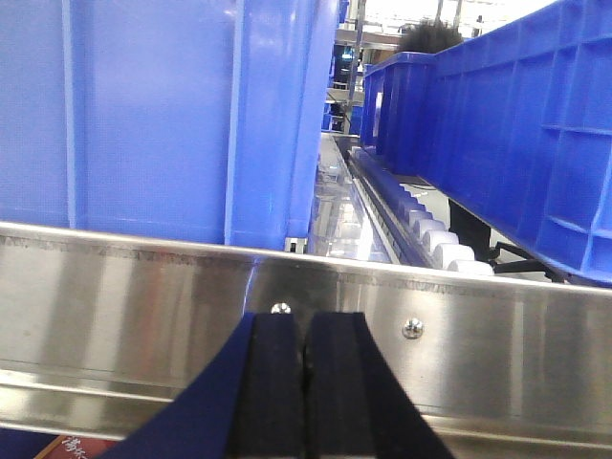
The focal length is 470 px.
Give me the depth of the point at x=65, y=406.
around 23.5 centimeters

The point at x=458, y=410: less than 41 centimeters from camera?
yes

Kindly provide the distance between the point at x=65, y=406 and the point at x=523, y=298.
around 22.7 centimeters

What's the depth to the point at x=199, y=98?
around 22.4 centimeters

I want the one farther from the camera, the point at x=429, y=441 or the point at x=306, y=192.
the point at x=306, y=192

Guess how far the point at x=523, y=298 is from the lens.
around 22.2 centimeters

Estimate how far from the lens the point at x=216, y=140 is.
around 22.9 centimeters

